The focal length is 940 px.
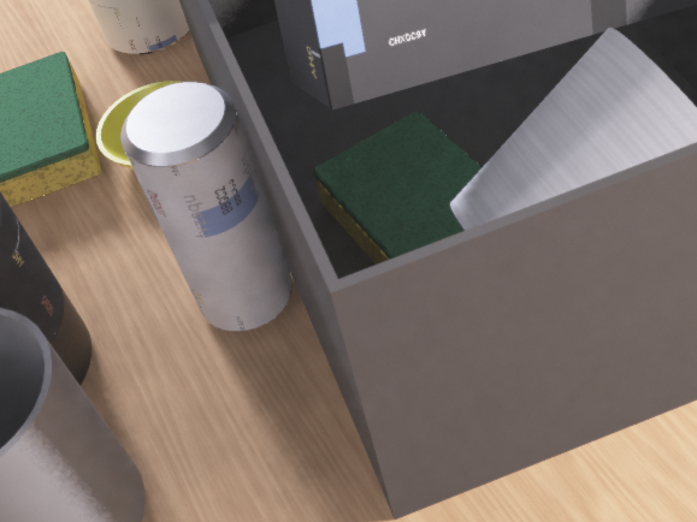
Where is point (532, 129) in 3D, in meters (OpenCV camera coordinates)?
(0.079, -0.057, 0.412)

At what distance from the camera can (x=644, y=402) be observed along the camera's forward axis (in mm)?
421

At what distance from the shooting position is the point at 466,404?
1.213 feet

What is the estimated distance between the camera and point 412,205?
0.495m

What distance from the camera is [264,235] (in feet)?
1.506

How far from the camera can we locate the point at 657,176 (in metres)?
0.306

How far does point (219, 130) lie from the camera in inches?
15.90

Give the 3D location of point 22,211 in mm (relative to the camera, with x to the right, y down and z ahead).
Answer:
(-207, -32, 587)

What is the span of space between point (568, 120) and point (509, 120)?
16.8 cm

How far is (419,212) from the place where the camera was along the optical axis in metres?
0.491

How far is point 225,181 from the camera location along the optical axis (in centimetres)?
41.7

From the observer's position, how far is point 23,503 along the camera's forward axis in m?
0.361

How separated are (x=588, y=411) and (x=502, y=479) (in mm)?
50

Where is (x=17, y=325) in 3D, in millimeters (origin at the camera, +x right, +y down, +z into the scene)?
(-137, 27, 383)
